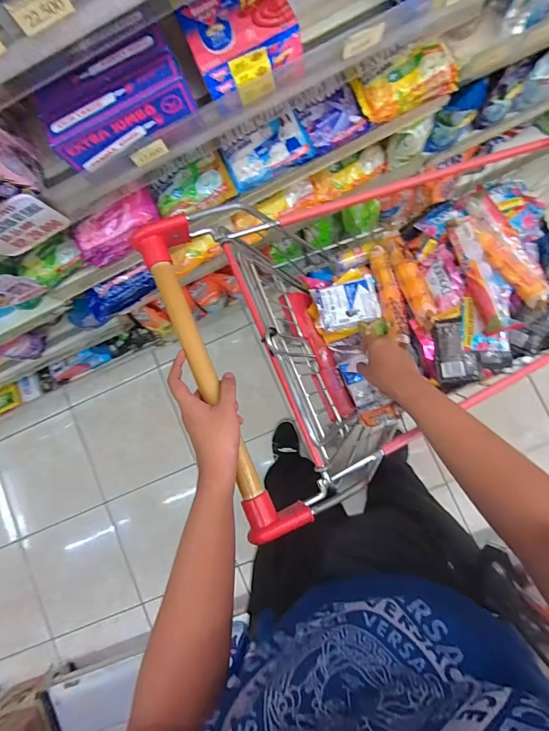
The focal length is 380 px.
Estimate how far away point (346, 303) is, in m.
0.73
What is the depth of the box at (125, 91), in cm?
51.4
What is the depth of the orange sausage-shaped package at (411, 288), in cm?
70.1
